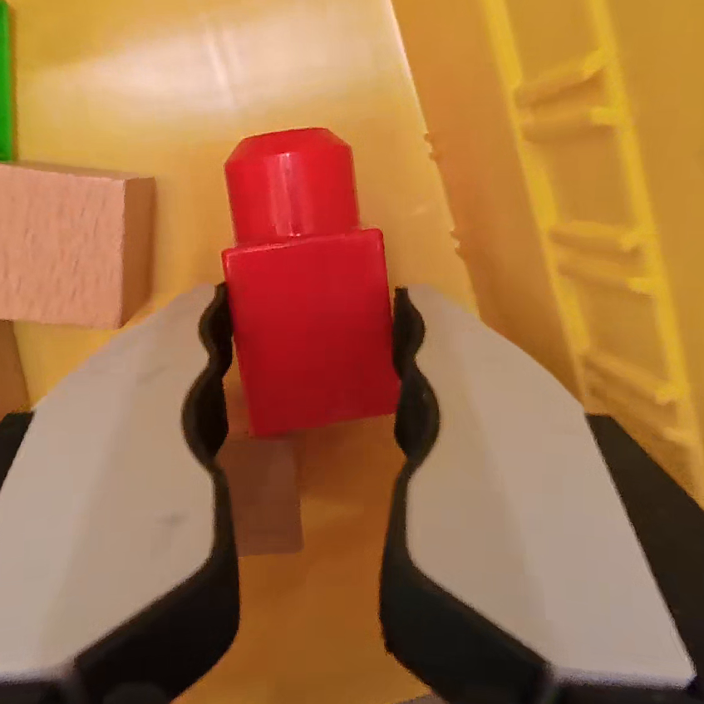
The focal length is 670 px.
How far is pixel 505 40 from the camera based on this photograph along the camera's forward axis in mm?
106

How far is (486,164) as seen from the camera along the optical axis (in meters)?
0.13

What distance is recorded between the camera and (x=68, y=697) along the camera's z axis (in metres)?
0.06

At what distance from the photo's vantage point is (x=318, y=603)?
0.493 feet

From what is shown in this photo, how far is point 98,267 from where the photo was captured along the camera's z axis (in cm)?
12.6

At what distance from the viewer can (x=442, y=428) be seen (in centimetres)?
9.0

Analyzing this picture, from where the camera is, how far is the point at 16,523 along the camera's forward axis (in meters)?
0.07
